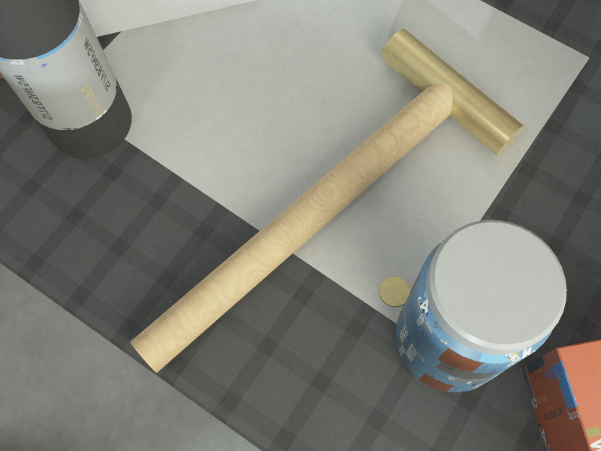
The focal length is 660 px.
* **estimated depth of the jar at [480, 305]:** 298 mm
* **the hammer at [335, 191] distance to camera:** 426 mm
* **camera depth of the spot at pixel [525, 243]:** 309 mm
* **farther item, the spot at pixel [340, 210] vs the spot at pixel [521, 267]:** the spot at pixel [340, 210]
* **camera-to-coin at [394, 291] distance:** 424 mm
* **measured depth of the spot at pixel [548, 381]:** 368 mm
